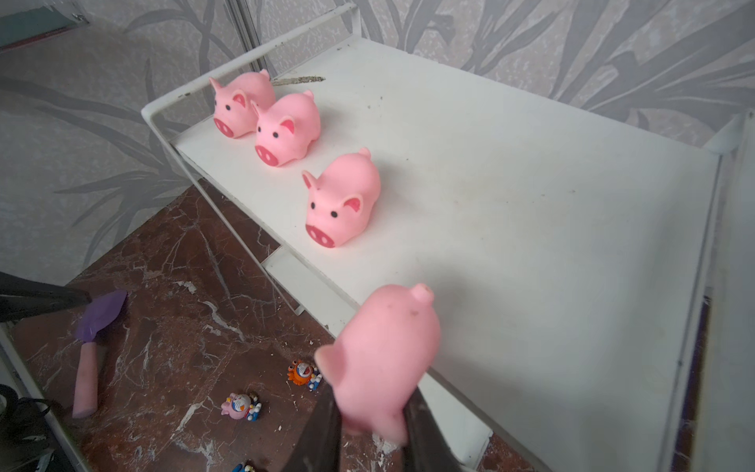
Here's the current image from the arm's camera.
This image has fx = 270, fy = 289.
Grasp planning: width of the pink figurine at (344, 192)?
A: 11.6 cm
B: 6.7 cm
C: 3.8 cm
C
